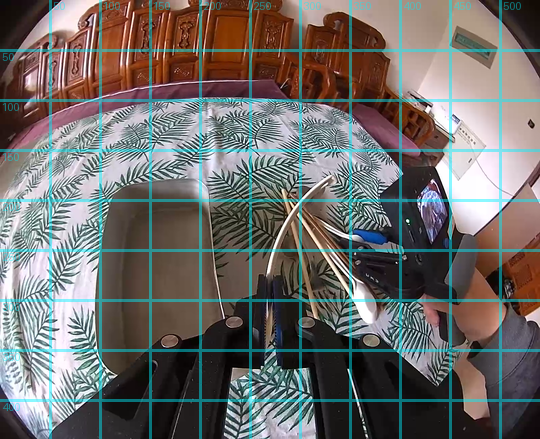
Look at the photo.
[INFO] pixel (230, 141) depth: 38.0 cm
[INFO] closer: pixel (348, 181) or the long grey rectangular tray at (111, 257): The long grey rectangular tray at (111, 257)
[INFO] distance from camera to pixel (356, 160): 44.4 cm
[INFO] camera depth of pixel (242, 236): 26.6 cm
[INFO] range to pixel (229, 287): 22.5 cm
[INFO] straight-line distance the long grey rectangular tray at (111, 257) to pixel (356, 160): 50.1 cm
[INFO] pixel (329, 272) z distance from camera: 26.3 cm
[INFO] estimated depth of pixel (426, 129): 91.5 cm
